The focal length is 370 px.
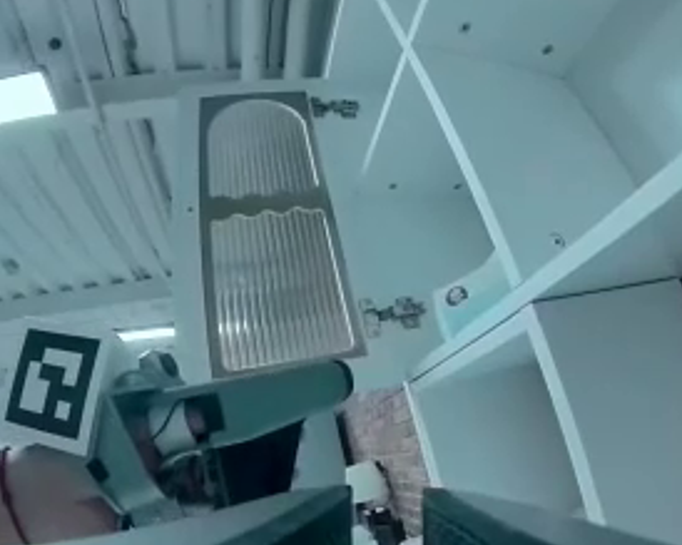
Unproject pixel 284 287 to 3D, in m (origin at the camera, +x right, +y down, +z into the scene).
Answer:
(-0.082, 0.021, 0.549)

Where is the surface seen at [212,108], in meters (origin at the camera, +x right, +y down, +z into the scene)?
(-0.252, -0.320, 0.704)

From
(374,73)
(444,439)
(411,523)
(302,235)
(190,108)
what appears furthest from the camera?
(411,523)

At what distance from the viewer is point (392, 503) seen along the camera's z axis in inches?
64.07

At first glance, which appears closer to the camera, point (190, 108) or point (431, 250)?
point (431, 250)

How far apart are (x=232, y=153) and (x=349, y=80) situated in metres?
0.31

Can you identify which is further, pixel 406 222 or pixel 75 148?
pixel 75 148

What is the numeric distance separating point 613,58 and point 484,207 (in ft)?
1.02

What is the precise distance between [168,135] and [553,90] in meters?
2.06

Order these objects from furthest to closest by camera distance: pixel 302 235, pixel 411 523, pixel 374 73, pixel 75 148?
pixel 75 148 → pixel 411 523 → pixel 374 73 → pixel 302 235

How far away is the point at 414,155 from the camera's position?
0.57 meters

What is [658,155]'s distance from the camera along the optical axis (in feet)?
1.09

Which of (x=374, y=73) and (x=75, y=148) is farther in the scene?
(x=75, y=148)

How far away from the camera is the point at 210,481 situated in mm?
191

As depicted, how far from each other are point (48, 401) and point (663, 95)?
1.923 feet

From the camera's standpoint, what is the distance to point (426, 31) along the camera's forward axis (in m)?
0.38

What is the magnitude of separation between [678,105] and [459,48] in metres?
0.26

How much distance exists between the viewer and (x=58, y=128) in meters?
1.49

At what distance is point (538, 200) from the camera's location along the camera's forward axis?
307mm

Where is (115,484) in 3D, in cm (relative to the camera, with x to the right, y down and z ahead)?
(-10.8, 9.6, 15.0)

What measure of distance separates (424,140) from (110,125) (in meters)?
1.90

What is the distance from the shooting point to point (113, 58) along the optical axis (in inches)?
58.99

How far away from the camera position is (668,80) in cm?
30.4
